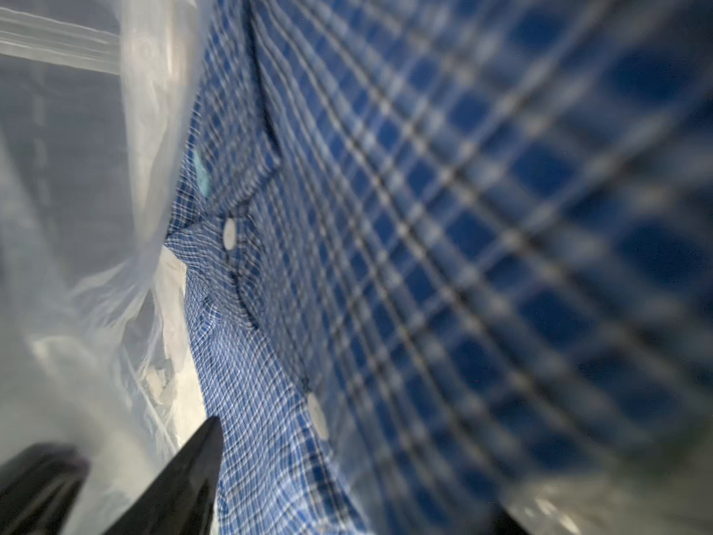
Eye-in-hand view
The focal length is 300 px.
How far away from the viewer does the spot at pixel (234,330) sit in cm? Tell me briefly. I'd estimate 14.0cm.
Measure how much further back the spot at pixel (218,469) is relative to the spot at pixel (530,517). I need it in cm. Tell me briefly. That's about 2.2cm.
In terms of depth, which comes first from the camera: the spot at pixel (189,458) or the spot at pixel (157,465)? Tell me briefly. Looks like the spot at pixel (189,458).
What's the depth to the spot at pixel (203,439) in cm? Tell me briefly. The camera is 7.7cm from the spot at pixel (203,439).
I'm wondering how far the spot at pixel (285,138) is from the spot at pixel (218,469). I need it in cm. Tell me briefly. Close to 9.6cm.
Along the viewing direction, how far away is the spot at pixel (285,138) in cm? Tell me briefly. I'd estimate 8.2cm.
